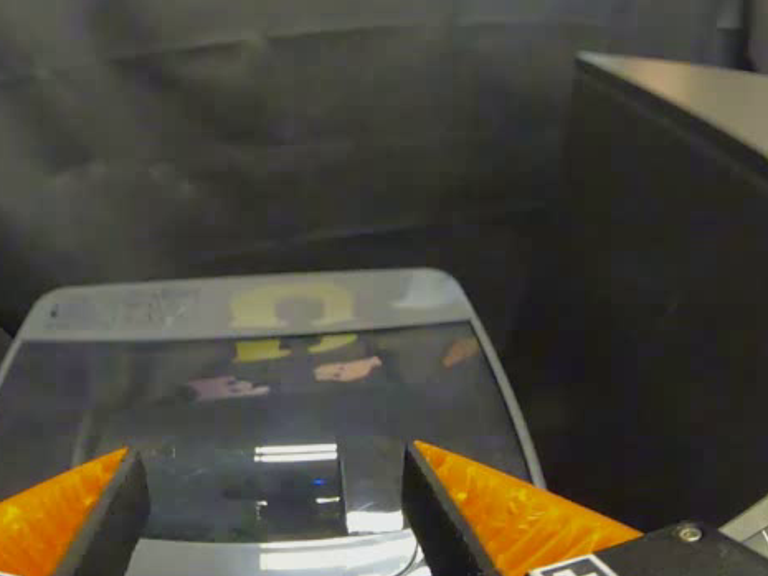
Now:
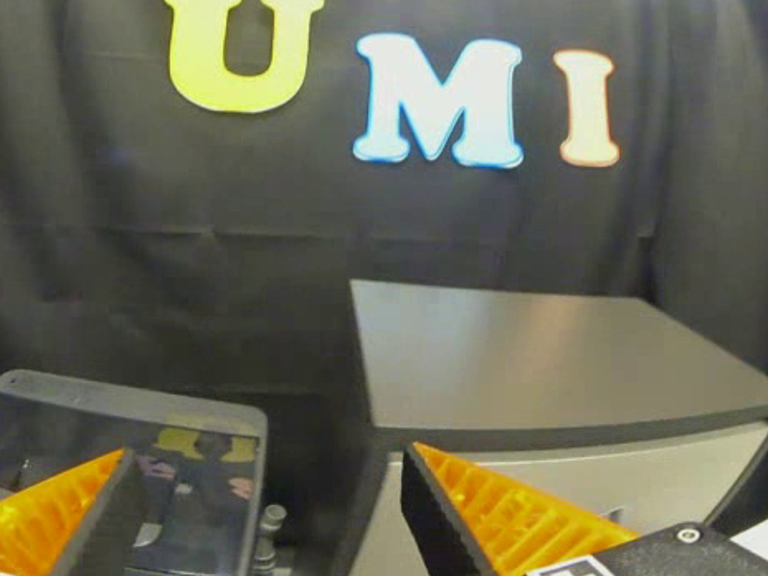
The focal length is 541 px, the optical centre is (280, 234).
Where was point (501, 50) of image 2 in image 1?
out of view
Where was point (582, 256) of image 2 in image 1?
[684, 45]
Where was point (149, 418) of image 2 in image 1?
[295, 322]
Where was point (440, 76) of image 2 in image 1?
out of view
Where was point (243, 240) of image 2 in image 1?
[304, 50]
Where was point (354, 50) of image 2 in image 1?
out of view
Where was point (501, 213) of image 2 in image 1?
out of view
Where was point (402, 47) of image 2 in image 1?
out of view
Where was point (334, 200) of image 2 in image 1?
out of view
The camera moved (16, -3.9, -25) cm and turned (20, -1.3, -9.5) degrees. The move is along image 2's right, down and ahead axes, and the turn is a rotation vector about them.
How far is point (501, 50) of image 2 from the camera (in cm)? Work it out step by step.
Match in image 1: out of view, so can't triangulate
Depth by eye ≈ 104.8 cm
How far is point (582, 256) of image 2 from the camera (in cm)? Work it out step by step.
Match in image 1: (684, 45)
Lens distortion: too large to triangulate
Depth by eye ≈ 111.0 cm
